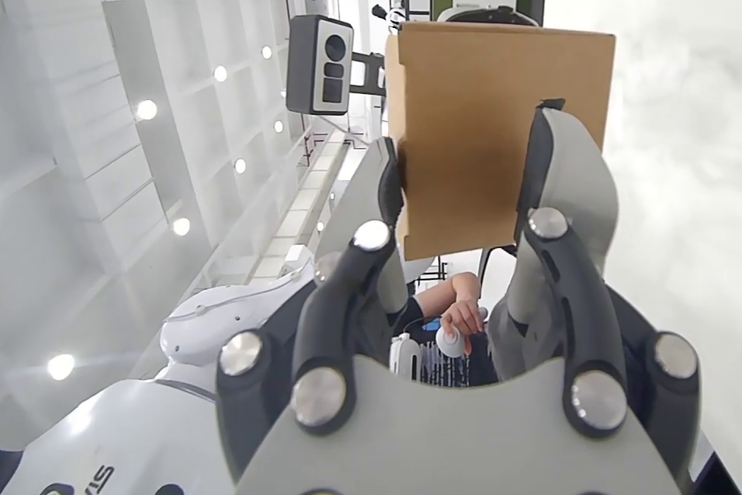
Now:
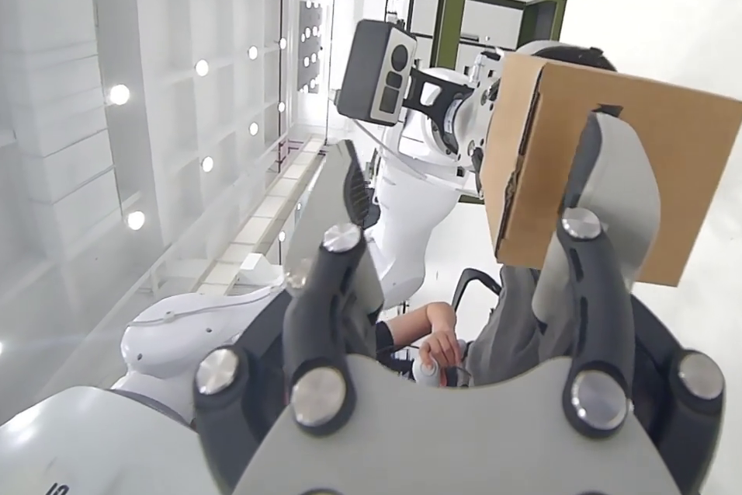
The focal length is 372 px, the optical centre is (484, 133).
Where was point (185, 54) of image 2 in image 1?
[202, 62]
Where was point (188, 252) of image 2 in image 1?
[236, 250]
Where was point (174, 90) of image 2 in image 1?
[197, 99]
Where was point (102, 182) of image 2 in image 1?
[144, 195]
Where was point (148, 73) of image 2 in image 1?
[170, 85]
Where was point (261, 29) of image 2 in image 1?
[271, 28]
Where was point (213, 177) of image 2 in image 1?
[248, 177]
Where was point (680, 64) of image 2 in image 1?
[655, 8]
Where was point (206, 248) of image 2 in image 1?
[252, 243]
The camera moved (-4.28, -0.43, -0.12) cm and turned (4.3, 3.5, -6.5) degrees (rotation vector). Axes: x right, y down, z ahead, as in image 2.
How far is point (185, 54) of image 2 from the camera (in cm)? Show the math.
Same point in image 1: (202, 62)
Lens distortion: too large to triangulate
Depth ≈ 371.6 cm
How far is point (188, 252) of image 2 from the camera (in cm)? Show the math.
Same point in image 1: (236, 250)
Lens distortion: too large to triangulate
Depth ≈ 411.8 cm
